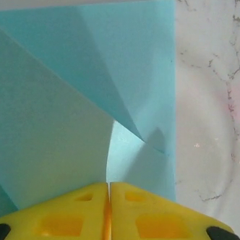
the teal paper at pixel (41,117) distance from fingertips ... 40 mm
